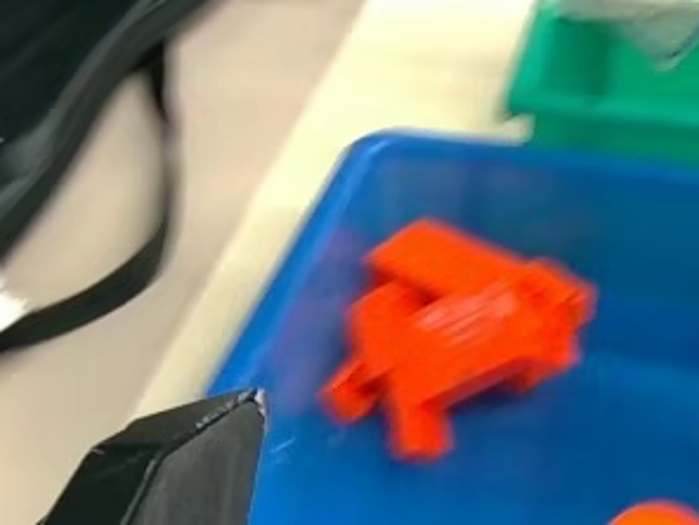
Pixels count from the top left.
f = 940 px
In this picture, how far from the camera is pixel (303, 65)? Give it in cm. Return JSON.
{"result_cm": 55.0}
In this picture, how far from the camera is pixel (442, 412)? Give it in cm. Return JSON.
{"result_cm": 31.7}
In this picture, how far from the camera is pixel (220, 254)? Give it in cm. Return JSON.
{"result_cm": 41.1}
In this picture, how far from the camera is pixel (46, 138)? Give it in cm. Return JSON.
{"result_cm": 44.5}
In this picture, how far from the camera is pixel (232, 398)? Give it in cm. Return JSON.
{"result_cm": 9.8}
